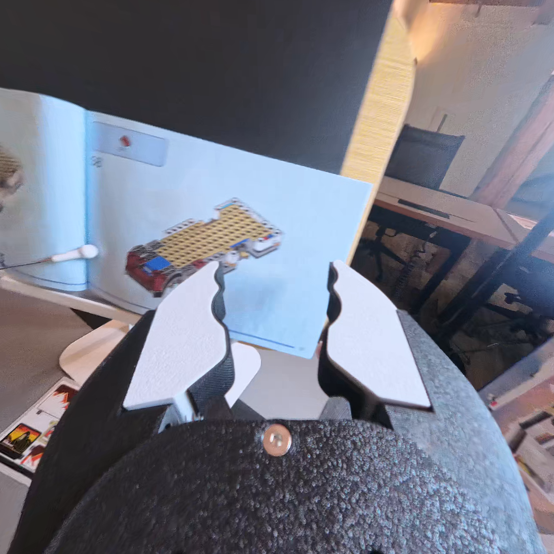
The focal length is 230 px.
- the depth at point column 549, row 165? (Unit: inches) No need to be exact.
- about 75 in
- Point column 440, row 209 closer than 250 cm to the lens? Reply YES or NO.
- YES
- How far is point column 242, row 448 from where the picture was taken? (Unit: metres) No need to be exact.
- about 0.05 m
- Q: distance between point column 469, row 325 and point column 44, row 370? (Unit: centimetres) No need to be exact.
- about 219 cm
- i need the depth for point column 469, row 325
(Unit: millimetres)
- about 1678 mm
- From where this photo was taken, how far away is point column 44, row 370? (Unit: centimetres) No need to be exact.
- about 28 cm
